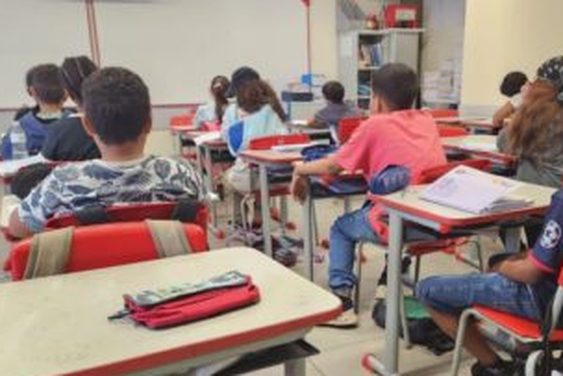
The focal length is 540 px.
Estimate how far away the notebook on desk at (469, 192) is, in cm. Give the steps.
Opposite edges: (434, 180), (527, 205)
Actual size ≈ 32.1 cm
Size in pixels = √((527 − 434)² + (205 − 180)²) = 96 px
Depth = focal length × actual size ÷ size in pixels = 540 × 32.1 ÷ 96 = 180.6 cm
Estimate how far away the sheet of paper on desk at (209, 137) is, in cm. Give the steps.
Opposite edges: (193, 140), (221, 135)
Actual size ≈ 21.3 cm
Size in pixels = √((221 − 193)² + (140 − 135)²) = 28 px
Depth = focal length × actual size ÷ size in pixels = 540 × 21.3 ÷ 28 = 410.8 cm
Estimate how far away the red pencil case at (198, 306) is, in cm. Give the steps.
Opposite edges: (120, 316), (260, 294)
Actual size ≈ 23.5 cm
Size in pixels = √((260 − 120)² + (316 − 294)²) = 142 px
Depth = focal length × actual size ÷ size in pixels = 540 × 23.5 ÷ 142 = 89.4 cm
